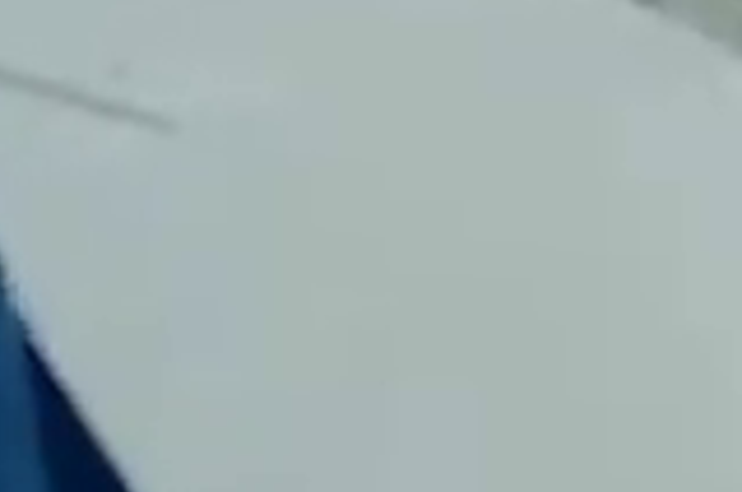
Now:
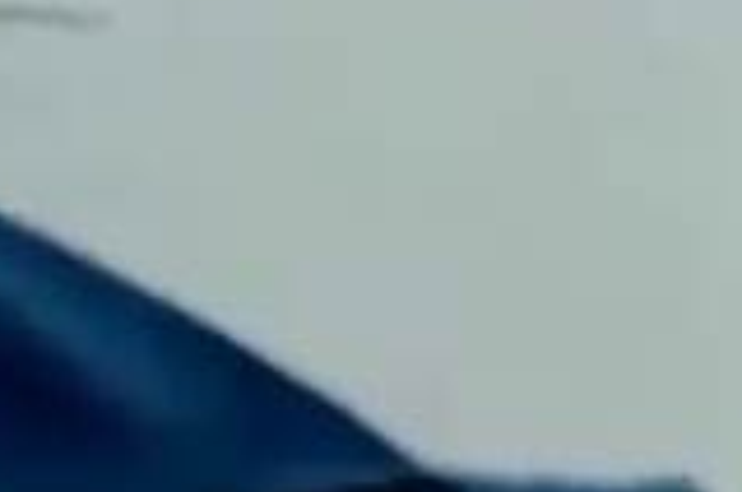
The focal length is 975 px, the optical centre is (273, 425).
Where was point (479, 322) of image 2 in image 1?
out of view
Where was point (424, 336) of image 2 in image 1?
out of view
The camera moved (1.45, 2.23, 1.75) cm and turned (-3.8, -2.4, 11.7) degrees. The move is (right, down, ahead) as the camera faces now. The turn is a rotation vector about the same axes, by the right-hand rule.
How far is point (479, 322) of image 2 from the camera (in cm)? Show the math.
Same point in image 1: out of view, so can't triangulate
Estimated depth ≈ 24.2 cm
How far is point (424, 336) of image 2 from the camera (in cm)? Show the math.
Same point in image 1: out of view, so can't triangulate
Estimated depth ≈ 23.6 cm
